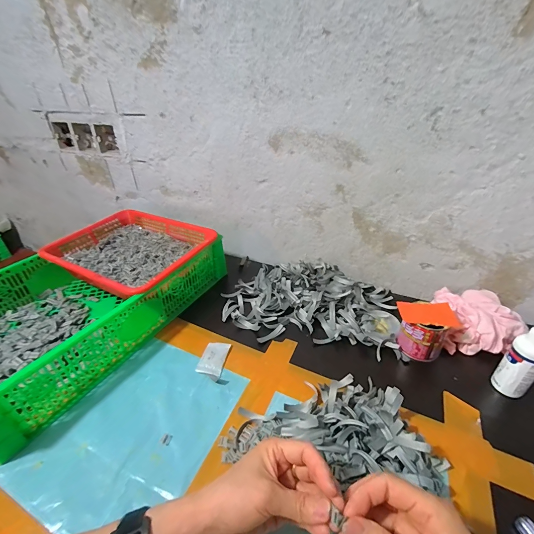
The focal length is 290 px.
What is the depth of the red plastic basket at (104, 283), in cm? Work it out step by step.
Opposite edges: (38, 253), (216, 233)
Real size ≈ 38.4 cm
Apparent size = √((216 − 38)² + (253 − 233)²) = 179 px
Depth = focal length × real size ÷ apparent size = 290 × 38.4 ÷ 179 = 62.2 cm
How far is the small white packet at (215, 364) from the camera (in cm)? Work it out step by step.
Opposite edges: (227, 343), (213, 381)
Real size ≈ 6.5 cm
Apparent size = √((227 − 213)² + (381 − 343)²) = 40 px
Depth = focal length × real size ÷ apparent size = 290 × 6.5 ÷ 40 = 47.1 cm
